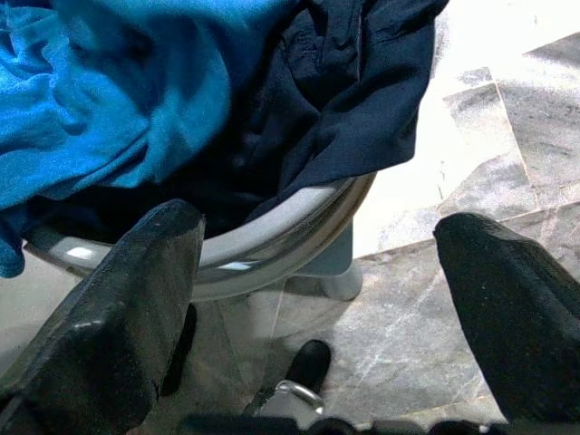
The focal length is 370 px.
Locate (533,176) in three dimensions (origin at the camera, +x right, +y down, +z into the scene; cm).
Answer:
(49.7, -7.6, 74.6)

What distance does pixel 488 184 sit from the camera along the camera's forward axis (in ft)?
2.468

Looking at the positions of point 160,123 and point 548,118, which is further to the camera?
point 548,118

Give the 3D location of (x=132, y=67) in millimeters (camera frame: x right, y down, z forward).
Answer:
(-85, -78, 194)

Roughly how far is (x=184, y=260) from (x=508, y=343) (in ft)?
0.240

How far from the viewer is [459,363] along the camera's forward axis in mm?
666

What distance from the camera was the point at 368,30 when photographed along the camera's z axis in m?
0.201

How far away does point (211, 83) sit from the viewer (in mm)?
194

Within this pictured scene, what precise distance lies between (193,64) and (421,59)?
0.400 ft

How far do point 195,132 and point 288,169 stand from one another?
6.3 centimetres

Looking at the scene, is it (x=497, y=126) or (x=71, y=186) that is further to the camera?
(x=497, y=126)

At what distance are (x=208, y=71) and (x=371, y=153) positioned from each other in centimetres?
9.6

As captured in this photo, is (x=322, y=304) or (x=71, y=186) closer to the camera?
(x=71, y=186)

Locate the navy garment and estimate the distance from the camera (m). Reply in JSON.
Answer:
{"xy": [344, 101], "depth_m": 0.210}

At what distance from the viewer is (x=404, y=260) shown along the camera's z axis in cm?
72.9

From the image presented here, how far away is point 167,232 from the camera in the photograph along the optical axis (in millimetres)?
82

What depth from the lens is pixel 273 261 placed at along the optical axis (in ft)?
0.989

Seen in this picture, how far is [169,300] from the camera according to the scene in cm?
7.9
